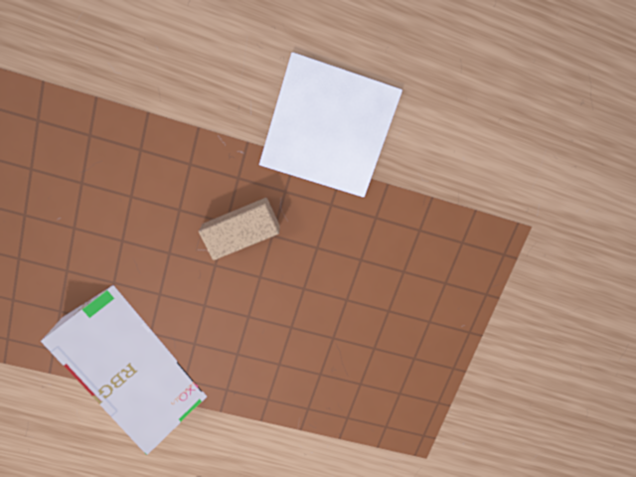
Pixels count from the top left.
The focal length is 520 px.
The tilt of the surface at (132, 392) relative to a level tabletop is 36°.
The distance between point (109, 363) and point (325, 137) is 23.7 cm.
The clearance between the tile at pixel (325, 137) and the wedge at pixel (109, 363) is 15.0 cm.
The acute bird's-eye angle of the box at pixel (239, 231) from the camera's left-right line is 22°.
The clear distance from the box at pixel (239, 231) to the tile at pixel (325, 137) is 2.2 cm.
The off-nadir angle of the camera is 19°.
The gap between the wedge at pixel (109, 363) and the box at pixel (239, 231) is 8.3 cm.
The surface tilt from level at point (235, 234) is 0°.
